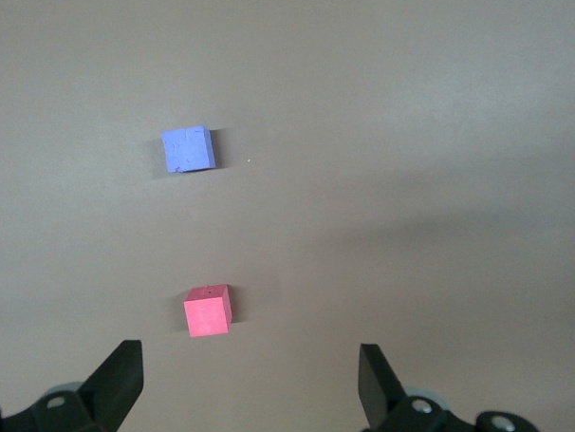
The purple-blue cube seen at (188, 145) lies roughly 41.6 centimetres from the fingertips.
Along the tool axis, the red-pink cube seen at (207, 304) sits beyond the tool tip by 39.0 centimetres.
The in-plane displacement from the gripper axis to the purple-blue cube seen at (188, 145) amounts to 11.3 centimetres to the left and 14.4 centimetres up.
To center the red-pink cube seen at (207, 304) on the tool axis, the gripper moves 9.3 centimetres to the left and 9.3 centimetres down.
